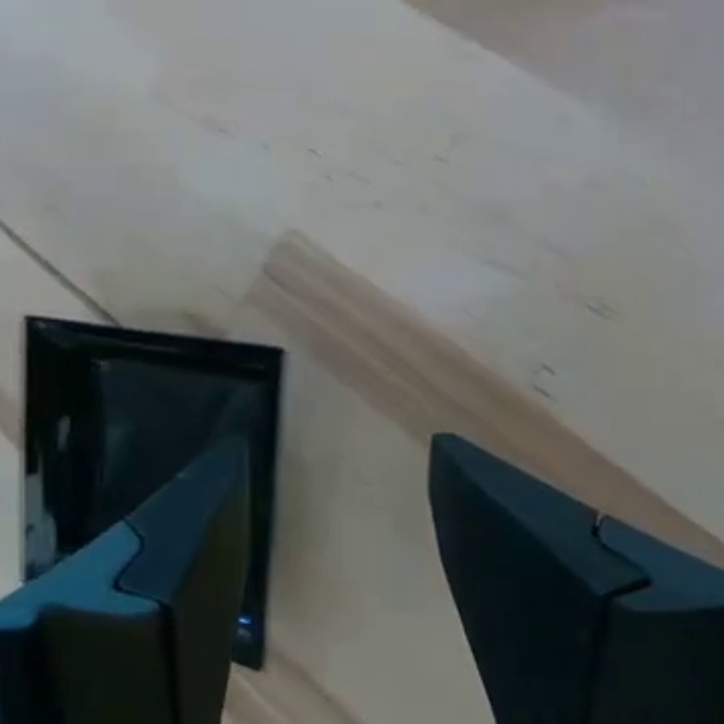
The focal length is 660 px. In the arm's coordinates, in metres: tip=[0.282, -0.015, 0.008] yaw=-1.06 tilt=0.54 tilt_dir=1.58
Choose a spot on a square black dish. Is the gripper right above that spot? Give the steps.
Square black dish: pixel (141, 395)
Spot straight below the gripper: (391, 444)
Offset right in the picture ~ -0.051 m
Offset up in the picture ~ 0.007 m
Picture right, in the arm's axes = (cos(yaw), sin(yaw)) = (cos(-1.06), sin(-1.06)) = (0.489, -0.872)
Picture up, in the arm's axes = (-sin(yaw), cos(yaw)) = (0.872, 0.489)
Move = offset right * picture right + offset up * picture up = -0.051 * (0.489, -0.872) + 0.007 * (0.872, 0.489) = (-0.019, 0.048) m
New position = tip + move = (0.282, -0.015) + (-0.019, 0.048) = (0.263, 0.033) m
Distance to move = sqrt((-0.019)**2 + 0.048**2) = 0.052 m
Lined up (within 0.02 m)? 0.052 >= 0.02, so no
